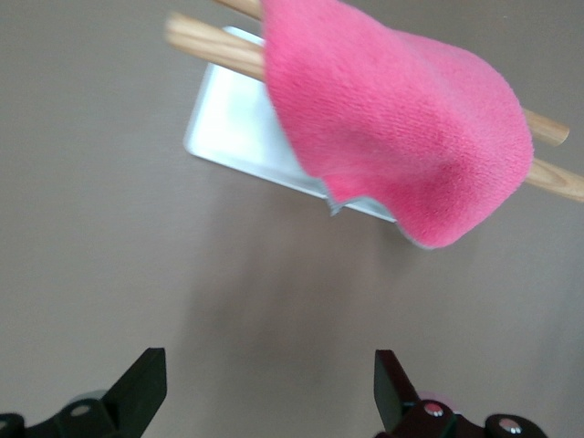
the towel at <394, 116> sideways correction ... Right: 5.0 centimetres
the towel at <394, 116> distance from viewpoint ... 14.0 centimetres
